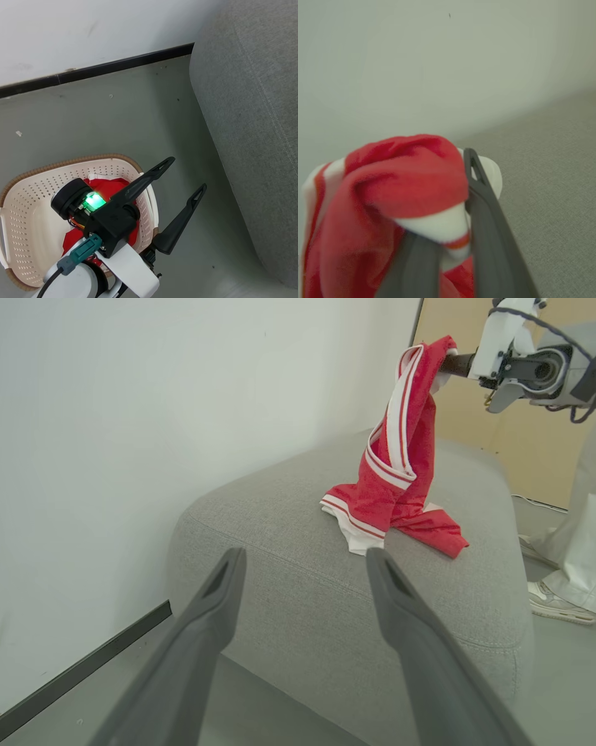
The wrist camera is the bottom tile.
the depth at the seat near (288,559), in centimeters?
40.0 cm
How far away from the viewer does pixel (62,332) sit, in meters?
0.346 m
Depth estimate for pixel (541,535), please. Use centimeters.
93.6 cm
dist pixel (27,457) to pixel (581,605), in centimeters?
119.2 cm
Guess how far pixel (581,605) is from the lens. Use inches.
29.2 in
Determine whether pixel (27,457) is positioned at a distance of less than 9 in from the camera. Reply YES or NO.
NO
